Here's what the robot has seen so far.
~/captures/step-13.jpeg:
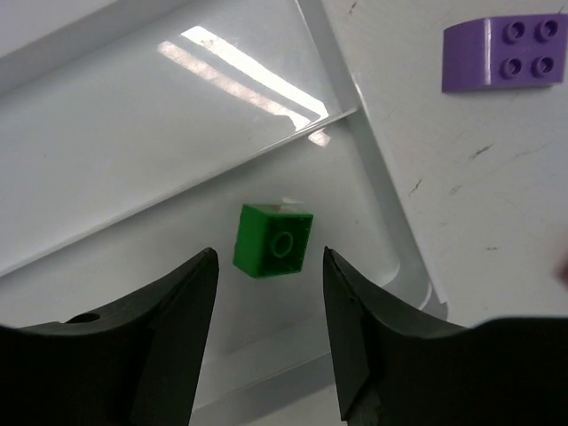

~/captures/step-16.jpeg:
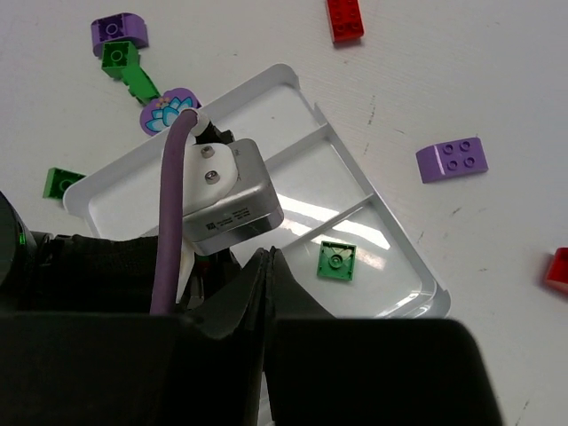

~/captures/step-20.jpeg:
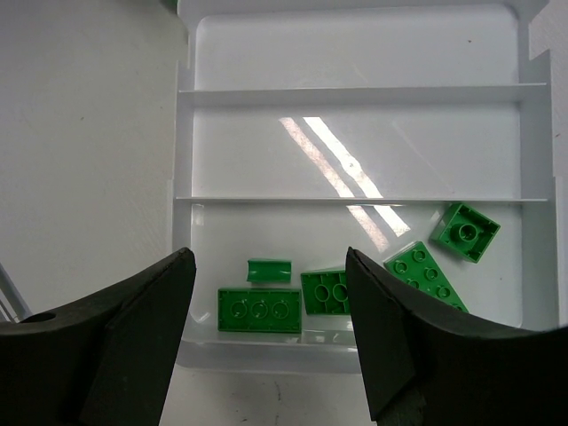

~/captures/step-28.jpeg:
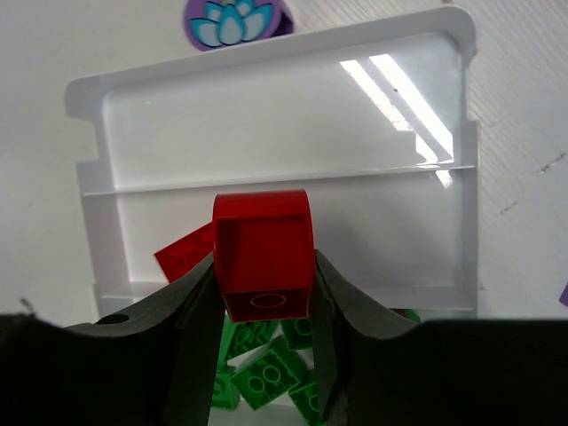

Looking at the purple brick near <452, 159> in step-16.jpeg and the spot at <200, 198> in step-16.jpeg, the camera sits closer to the spot at <200, 198> in step-16.jpeg.
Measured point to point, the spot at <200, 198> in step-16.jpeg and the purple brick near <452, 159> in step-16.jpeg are 26.7cm apart.
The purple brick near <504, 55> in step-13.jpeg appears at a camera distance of 16.9cm.
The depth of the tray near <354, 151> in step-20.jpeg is 27.6cm.
